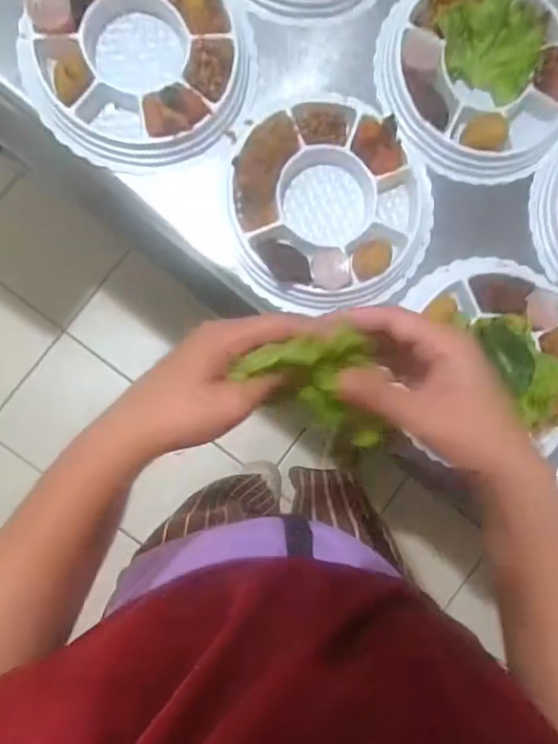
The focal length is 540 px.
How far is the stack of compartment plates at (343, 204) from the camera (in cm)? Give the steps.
Edges: (330, 94), (330, 311)
Real span ≈ 22.7 cm
Span in pixels = 311 - 94 = 217 px
Distance = focal length · real span / span in pixels = 540 · 22.7 / 217 = 56.5 cm
